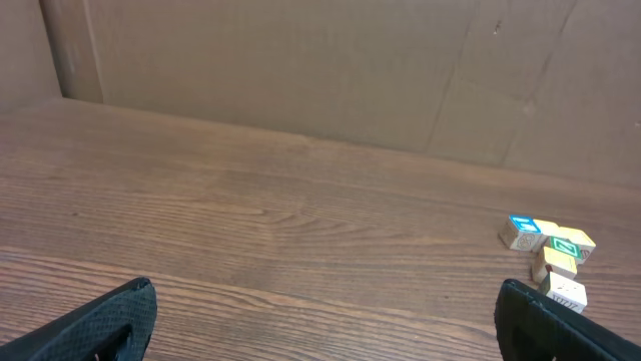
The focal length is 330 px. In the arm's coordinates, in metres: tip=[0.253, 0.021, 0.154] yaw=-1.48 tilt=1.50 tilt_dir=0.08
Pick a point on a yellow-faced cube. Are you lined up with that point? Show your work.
Yellow-faced cube: at (553, 261)
Spot straight below the gripper: below the picture
Gap right in the picture ~ 0.268 m
Gap up in the picture ~ 0.187 m
Picture right, in the arm's axes = (cos(yaw), sin(yaw)) = (cos(-1.48), sin(-1.48)) = (0.091, -0.996)
Picture up, in the arm's axes = (-sin(yaw), cos(yaw)) = (0.996, 0.091)
Move = gap right * picture right + gap up * picture up = 0.268 * (0.091, -0.996) + 0.187 * (0.996, 0.091) = (0.211, -0.250) m
Goal = tip + move = (0.253, 0.021) + (0.211, -0.250) = (0.464, -0.229) m
Distance to move = sqrt(0.211**2 + (-0.250)**2) = 0.327 m
Lined up (within 0.02 m)? 0.327 >= 0.02, so no
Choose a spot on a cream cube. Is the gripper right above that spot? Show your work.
Cream cube: at (564, 290)
Spot straight below the gripper: below the picture
Gap right in the picture ~ 0.255 m
Gap up in the picture ~ 0.149 m
Picture right, in the arm's axes = (cos(yaw), sin(yaw)) = (cos(-1.48), sin(-1.48)) = (0.091, -0.996)
Picture up, in the arm's axes = (-sin(yaw), cos(yaw)) = (0.996, 0.091)
Move = gap right * picture right + gap up * picture up = 0.255 * (0.091, -0.996) + 0.149 * (0.996, 0.091) = (0.172, -0.240) m
Goal = tip + move = (0.253, 0.021) + (0.172, -0.240) = (0.425, -0.219) m
Distance to move = sqrt(0.172**2 + (-0.240)**2) = 0.295 m
Lined up (within 0.02 m)? 0.295 >= 0.02, so no
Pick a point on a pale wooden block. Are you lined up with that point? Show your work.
Pale wooden block: at (548, 227)
Spot straight below the gripper: below the picture
Gap right in the picture ~ 0.303 m
Gap up in the picture ~ 0.252 m
Picture right, in the arm's axes = (cos(yaw), sin(yaw)) = (cos(-1.48), sin(-1.48)) = (0.091, -0.996)
Picture up, in the arm's axes = (-sin(yaw), cos(yaw)) = (0.996, 0.091)
Move = gap right * picture right + gap up * picture up = 0.303 * (0.091, -0.996) + 0.252 * (0.996, 0.091) = (0.279, -0.279) m
Goal = tip + move = (0.253, 0.021) + (0.279, -0.279) = (0.532, -0.258) m
Distance to move = sqrt(0.279**2 + (-0.279)**2) = 0.395 m
Lined up (within 0.02 m)? 0.395 >= 0.02, so no
